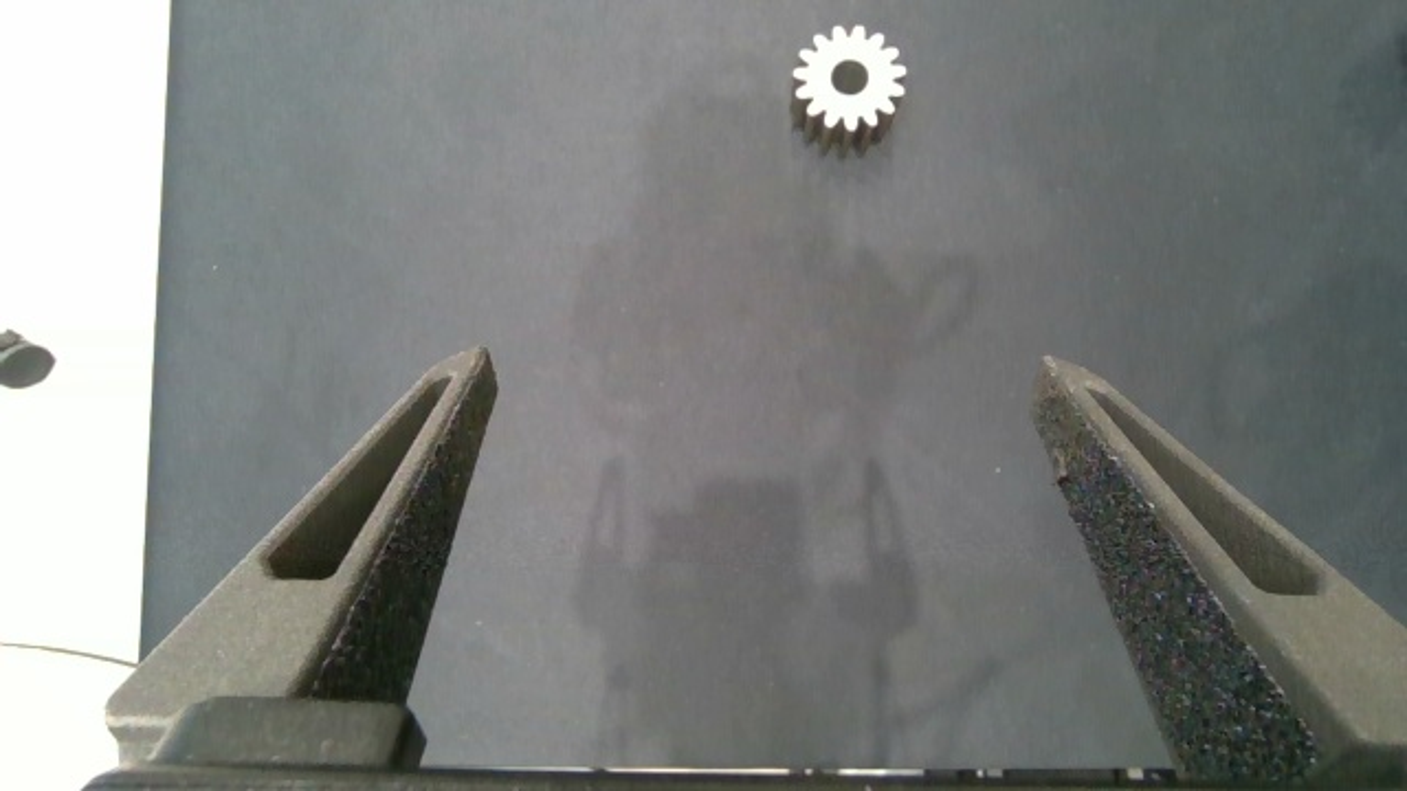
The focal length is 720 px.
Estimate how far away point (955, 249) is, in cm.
29.0
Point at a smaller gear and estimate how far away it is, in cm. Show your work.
Location: (847, 91)
Edge pixels: (797, 70), (895, 109)
Size in the image = sqrt((895 - 797)^2 + (109 - 70)^2) = 105 px
Real size: about 4.1 cm
Distance from the camera = focal length * real size / size in the image = 720 * 4.1 / 105 = 28.1 cm
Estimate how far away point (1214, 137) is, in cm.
28.9
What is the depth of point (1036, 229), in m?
0.289
